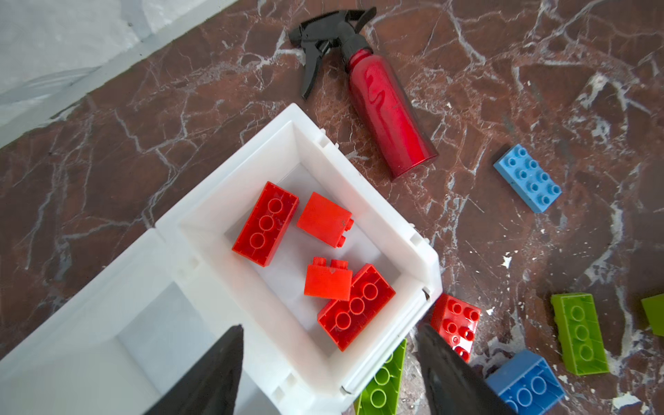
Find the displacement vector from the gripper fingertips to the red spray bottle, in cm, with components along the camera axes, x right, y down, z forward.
(4.4, -14.1, 11.4)
